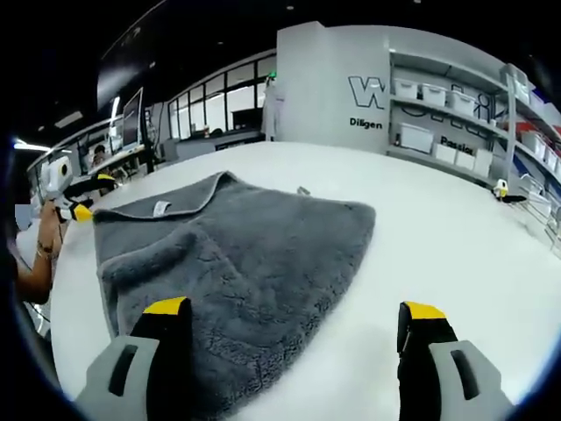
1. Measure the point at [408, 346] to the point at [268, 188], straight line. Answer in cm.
Best guess: 35 centimetres.
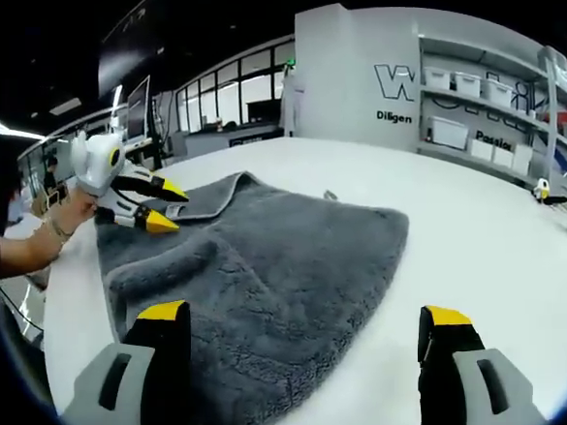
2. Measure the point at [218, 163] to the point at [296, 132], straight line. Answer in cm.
Best guess: 238 centimetres.
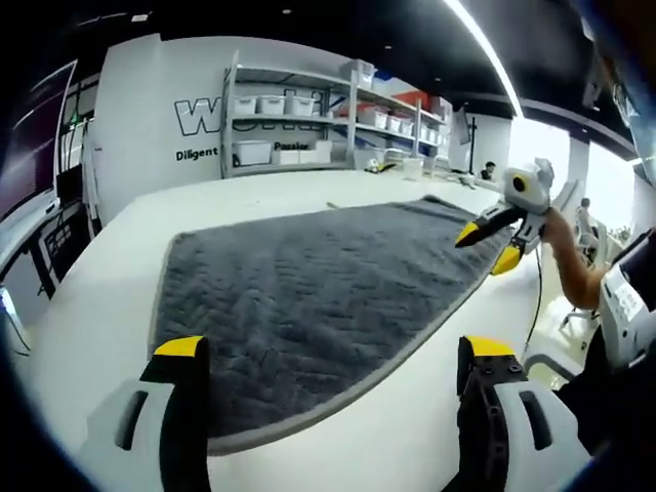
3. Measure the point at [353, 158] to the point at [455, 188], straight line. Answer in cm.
Best guess: 164 centimetres.
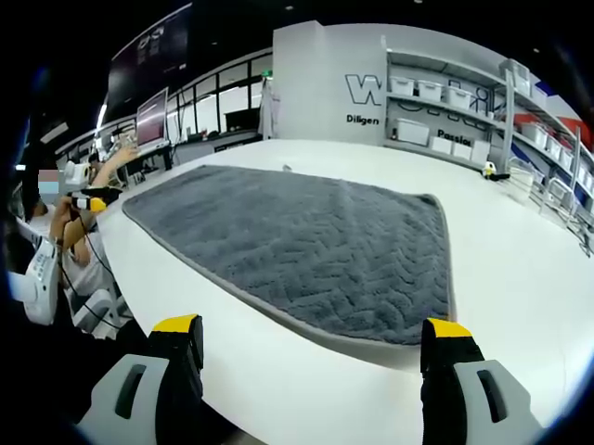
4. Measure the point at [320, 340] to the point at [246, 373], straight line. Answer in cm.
Best guess: 6 centimetres.
